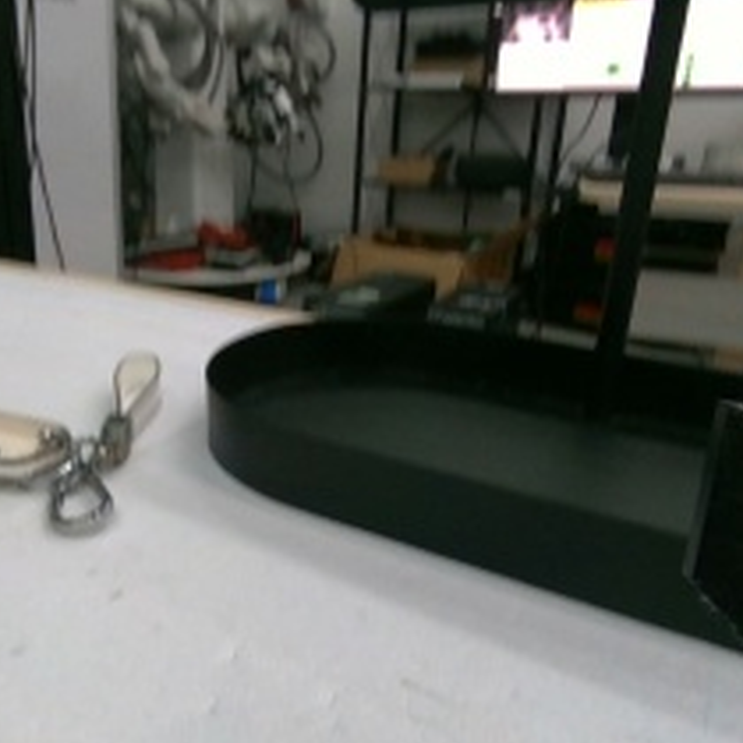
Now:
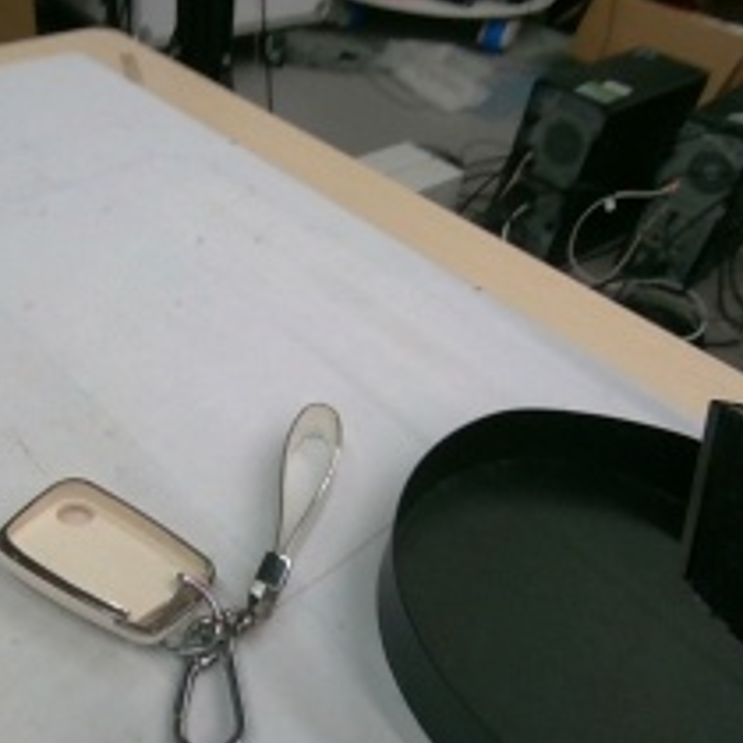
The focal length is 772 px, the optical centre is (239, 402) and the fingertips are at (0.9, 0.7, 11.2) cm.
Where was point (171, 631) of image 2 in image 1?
[40, 467]
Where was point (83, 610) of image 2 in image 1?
out of view
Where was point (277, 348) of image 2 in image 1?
[101, 352]
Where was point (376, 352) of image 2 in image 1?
[184, 346]
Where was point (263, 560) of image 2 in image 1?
[109, 415]
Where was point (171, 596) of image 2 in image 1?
[35, 449]
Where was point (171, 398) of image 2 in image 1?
[15, 381]
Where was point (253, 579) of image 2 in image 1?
[103, 425]
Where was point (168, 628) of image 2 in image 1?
[36, 462]
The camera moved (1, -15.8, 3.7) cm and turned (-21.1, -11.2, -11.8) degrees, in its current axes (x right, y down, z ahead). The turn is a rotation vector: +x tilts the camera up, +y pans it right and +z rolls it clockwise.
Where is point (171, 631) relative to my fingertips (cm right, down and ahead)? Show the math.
Match in image 1: (40, 467)
Lens distortion: small
Corrected for the turn = (40, 467) rotated by (21.1, 11.2, 11.8) degrees = (211, 152)
Disparity in y = 152 - 631 = -479 px
Pixels from centre = 152 - 402 = -250 px
Depth = (focal length * move down - pixels from centre * move ahead) / disparity = (772 * (-15.8) - (-250) * 3.7) / (-479) = (-12197.6 - (-925)) / (-479) = -11272.6 / (-479) = 23.5 cm
Right of the camera = (x - centre x) * depth / focal length = (171 - 239) * 23.5 / 772 = -2.1 cm
Down from the camera = (y - centre y) * depth / focal length = (631 - 402) * 23.5 / 772 = 7.0 cm
Offset = (right, down, depth) - fingertips = (-2.1, 7.0, 23.5) - (0.9, 0.7, 11.2) = (-3.0, 6.3, 12.3) cm
If I closed now, would that point be between the fingertips? no
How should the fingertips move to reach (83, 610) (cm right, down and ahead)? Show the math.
Match in image 1: out of view, so can't triangulate
Estimated depth: about 23.9 cm
Right of the camera = (x - centre x) * depth / focal length = (83 - 239) * 23.9 / 772 = -4.8 cm
Down from the camera = (y - centre y) * depth / focal length = (610 - 402) * 23.9 / 772 = 6.4 cm
Offset = (right, down, depth) - fingertips = (-4.8, 6.4, 23.9) - (0.9, 0.7, 11.2) = (-5.7, 5.7, 12.7) cm
If I closed now, would that point be between the fingertips? no
